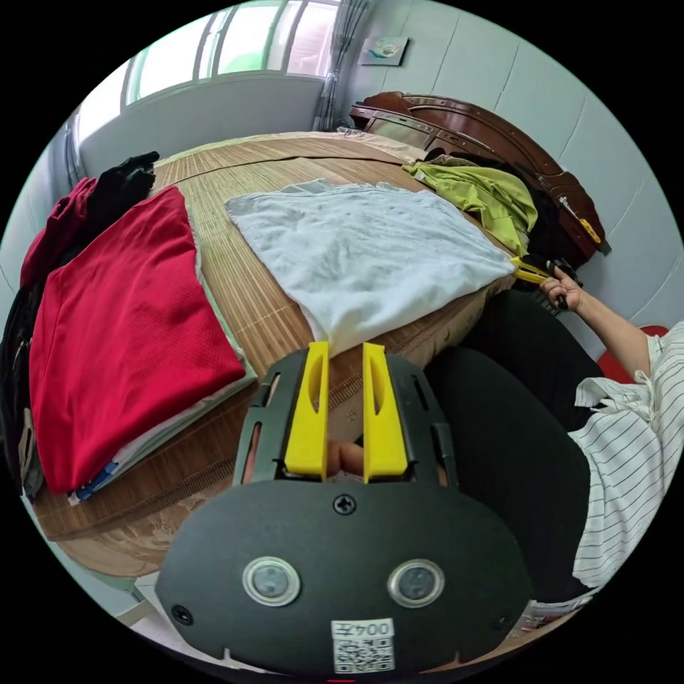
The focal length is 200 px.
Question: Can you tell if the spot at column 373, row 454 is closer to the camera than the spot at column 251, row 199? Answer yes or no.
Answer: Yes.

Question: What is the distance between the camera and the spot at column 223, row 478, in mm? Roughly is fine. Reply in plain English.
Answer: Roughly 161 millimeters from the viewpoint.

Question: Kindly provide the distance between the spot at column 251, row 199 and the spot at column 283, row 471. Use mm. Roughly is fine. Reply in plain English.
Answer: Around 514 millimeters, point to point.

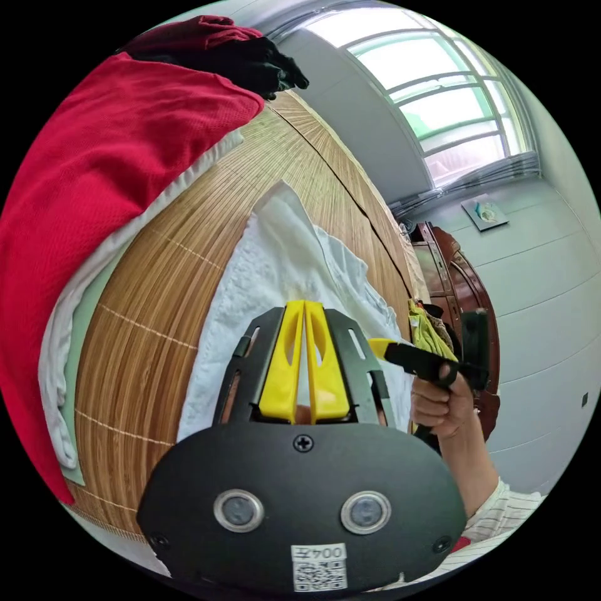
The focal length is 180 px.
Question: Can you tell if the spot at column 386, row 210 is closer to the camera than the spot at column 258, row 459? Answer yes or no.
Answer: No.

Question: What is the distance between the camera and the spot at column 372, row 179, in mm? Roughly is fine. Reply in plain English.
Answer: Roughly 2089 millimeters from the viewpoint.

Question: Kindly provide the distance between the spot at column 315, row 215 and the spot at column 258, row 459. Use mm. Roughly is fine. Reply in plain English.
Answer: Around 413 millimeters, point to point.

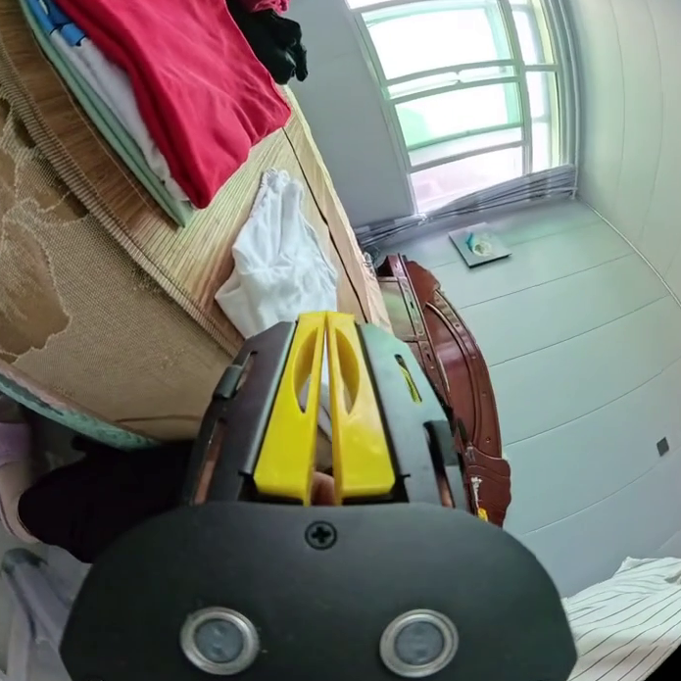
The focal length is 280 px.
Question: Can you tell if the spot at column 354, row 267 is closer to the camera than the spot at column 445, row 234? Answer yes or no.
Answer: Yes.

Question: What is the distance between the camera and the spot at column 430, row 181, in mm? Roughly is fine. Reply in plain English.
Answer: Roughly 3068 millimeters from the viewpoint.

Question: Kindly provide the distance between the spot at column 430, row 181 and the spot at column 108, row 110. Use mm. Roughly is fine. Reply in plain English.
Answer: Around 3717 millimeters, point to point.

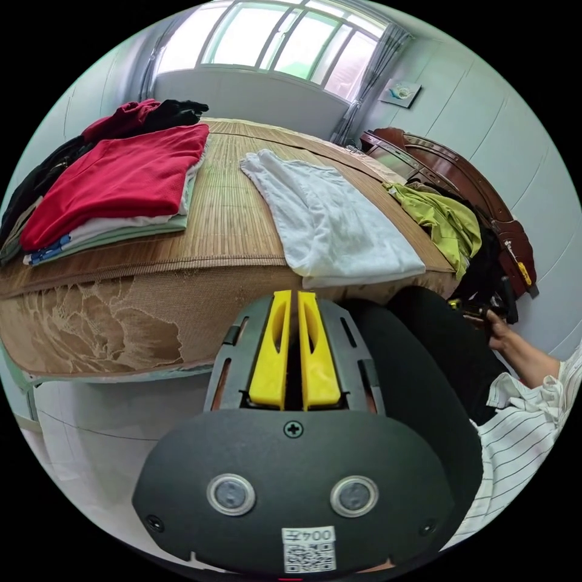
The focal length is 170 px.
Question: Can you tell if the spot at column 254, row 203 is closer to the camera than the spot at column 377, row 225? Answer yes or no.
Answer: Yes.

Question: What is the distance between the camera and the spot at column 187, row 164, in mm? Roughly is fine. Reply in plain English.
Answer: Roughly 206 millimeters from the viewpoint.

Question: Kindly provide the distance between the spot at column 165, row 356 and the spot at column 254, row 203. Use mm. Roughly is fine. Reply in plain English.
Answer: Around 325 millimeters, point to point.

